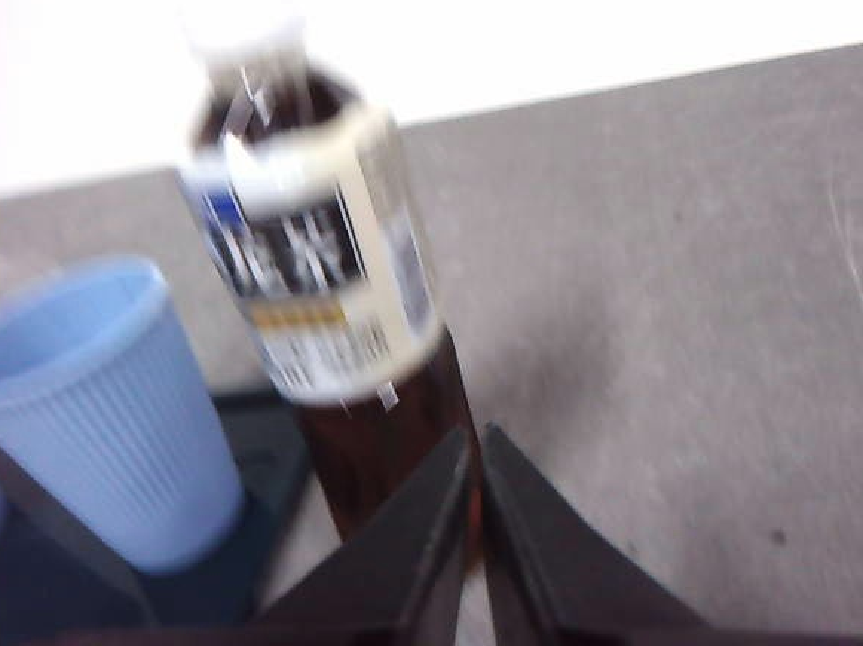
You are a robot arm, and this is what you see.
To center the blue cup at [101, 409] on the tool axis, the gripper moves 129 mm left and 52 mm down.
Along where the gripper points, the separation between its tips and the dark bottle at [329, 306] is 68 mm.
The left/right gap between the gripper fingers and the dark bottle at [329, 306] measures 40 mm left.
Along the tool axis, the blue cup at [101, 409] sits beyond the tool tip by 99 mm.
